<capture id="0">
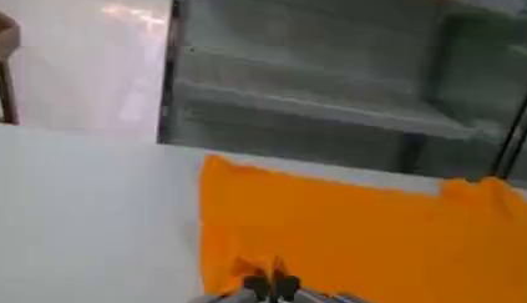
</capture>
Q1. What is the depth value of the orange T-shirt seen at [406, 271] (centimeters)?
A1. 36.5

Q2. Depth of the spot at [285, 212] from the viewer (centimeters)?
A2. 41.7

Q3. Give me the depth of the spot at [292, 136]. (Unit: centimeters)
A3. 154.2

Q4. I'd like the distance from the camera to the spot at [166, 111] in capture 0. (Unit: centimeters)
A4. 97.0

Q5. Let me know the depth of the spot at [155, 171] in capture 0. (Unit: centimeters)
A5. 44.0

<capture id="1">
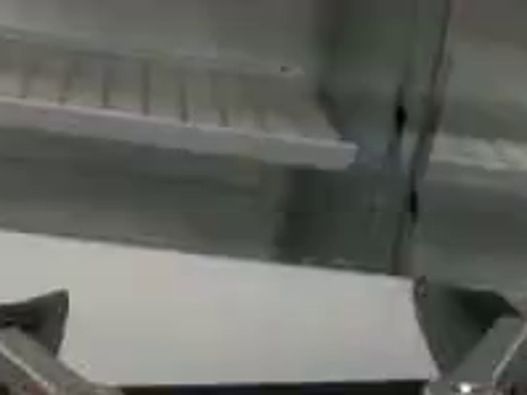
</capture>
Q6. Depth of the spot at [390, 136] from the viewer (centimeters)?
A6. 116.8

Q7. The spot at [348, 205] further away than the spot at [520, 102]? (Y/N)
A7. N

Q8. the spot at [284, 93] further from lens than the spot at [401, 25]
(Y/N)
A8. Y

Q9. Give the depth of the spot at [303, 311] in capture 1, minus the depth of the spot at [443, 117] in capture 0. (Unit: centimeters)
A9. -71.9

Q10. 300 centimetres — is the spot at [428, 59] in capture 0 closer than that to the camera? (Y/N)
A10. Y

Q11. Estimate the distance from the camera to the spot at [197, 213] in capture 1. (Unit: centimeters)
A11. 163.5

